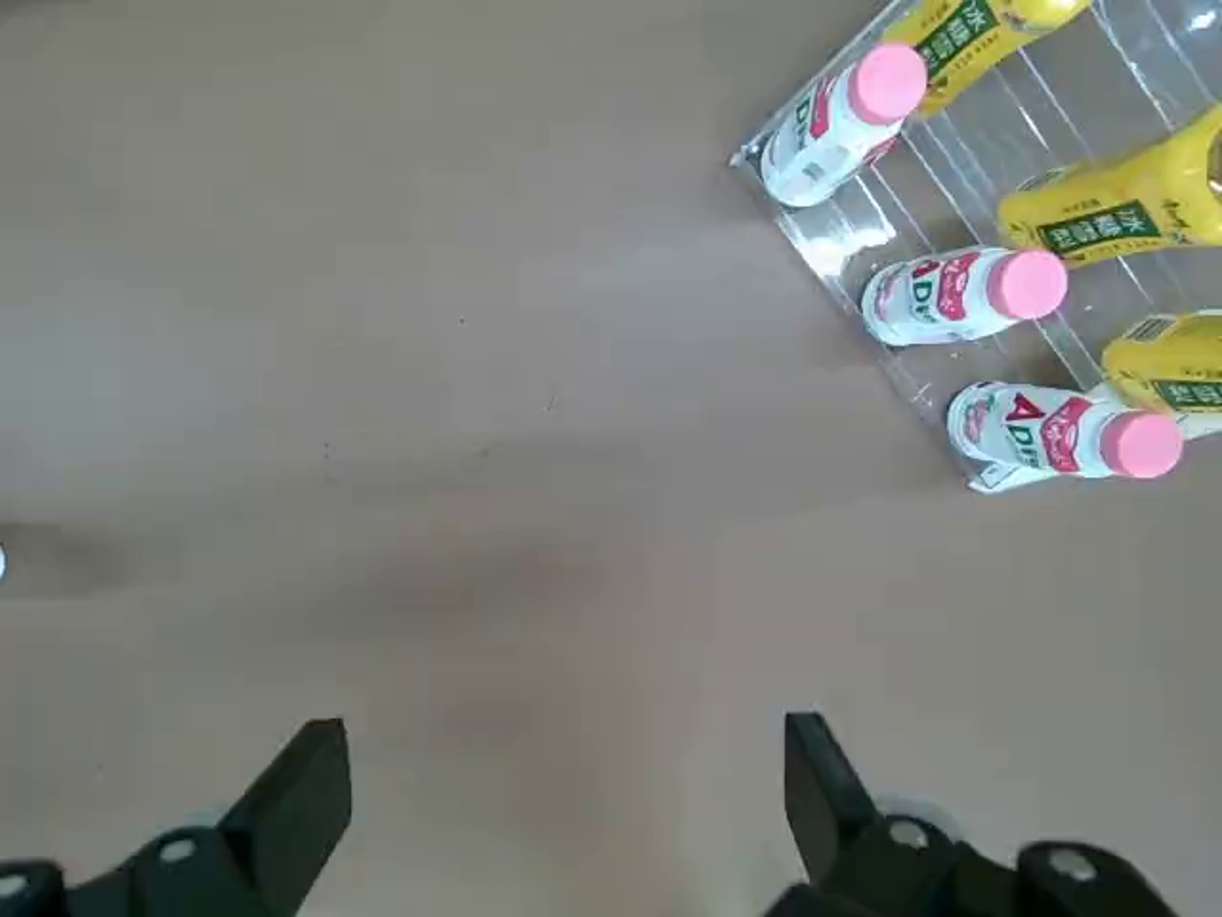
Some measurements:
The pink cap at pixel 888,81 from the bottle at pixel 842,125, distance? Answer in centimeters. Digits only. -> 3.6
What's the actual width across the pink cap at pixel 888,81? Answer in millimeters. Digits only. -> 41
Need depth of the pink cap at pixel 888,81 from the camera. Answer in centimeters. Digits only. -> 40.0
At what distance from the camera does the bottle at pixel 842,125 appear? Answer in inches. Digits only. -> 17.0
